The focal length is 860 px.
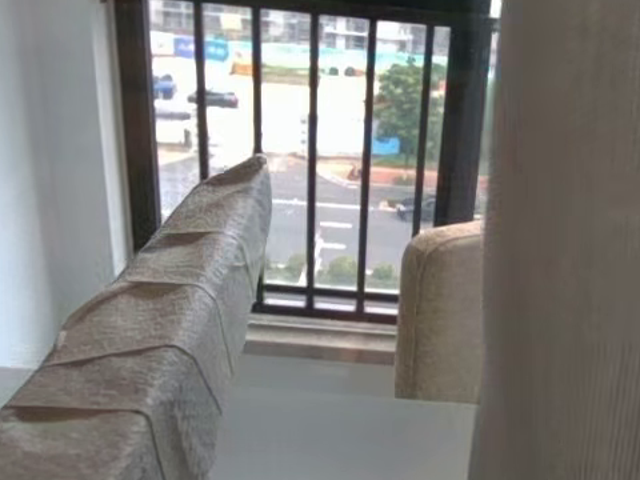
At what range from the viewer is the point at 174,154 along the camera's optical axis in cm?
198.0

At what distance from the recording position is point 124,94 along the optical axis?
1921 millimetres

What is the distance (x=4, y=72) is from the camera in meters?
1.696

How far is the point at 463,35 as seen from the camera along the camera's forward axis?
1762mm

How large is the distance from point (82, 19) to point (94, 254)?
0.514m

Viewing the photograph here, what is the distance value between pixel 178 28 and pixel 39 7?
0.260 m

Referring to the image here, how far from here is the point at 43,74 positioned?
70.48 inches

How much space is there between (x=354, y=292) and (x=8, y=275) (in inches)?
29.04

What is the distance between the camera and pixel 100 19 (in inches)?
70.94

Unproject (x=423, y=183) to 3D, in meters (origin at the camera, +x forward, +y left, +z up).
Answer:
(1.934, -0.243, 0.124)

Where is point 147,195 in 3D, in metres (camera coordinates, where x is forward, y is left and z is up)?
(2.038, 0.368, 0.097)

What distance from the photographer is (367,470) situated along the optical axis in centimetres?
38.2

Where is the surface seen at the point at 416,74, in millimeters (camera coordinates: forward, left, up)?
(1816, -213, 348)

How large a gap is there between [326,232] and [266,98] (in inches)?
13.57

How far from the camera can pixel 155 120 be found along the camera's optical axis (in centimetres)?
194.6

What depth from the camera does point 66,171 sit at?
1.900 meters
